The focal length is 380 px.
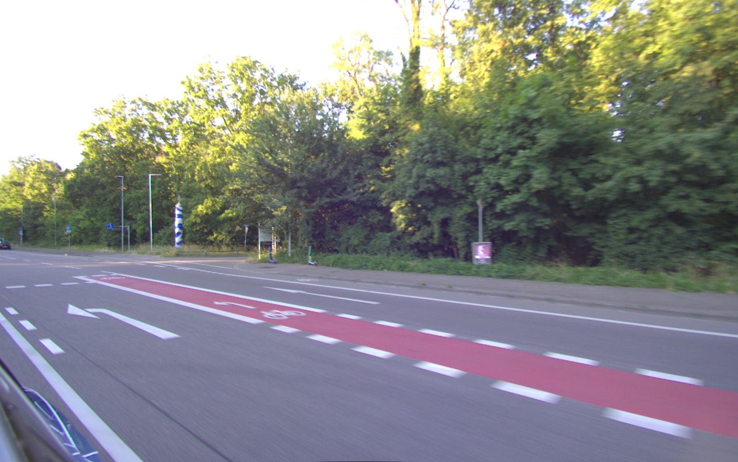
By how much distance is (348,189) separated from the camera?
2068 cm

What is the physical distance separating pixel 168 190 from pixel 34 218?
47.6 meters

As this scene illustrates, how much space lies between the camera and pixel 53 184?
74760 mm

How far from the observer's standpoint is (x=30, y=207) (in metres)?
80.0

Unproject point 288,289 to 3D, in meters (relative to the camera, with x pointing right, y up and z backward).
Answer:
(-2.34, -1.83, -12.00)

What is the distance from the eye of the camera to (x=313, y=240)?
2261cm

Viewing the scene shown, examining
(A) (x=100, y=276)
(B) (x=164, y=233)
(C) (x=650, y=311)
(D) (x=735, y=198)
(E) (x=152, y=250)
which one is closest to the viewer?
(C) (x=650, y=311)

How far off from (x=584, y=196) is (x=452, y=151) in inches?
227

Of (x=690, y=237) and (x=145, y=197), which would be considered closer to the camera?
(x=690, y=237)

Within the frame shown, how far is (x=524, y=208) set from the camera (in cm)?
1557

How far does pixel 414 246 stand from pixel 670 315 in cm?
1203

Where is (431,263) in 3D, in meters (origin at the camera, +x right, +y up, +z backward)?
(2.98, -1.43, -16.72)

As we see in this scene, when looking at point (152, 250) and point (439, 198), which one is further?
point (152, 250)

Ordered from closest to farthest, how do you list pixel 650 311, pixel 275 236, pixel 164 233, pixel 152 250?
pixel 650 311
pixel 275 236
pixel 152 250
pixel 164 233

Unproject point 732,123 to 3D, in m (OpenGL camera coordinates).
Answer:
(12.92, 3.59, -13.43)

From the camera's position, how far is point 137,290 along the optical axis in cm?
1153

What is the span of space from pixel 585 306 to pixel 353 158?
56.1 ft

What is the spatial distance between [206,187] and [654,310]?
3921 centimetres

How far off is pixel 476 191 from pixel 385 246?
242 inches

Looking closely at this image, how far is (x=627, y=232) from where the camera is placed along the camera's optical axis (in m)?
12.8

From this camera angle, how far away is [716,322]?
754cm

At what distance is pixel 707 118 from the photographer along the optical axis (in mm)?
13631
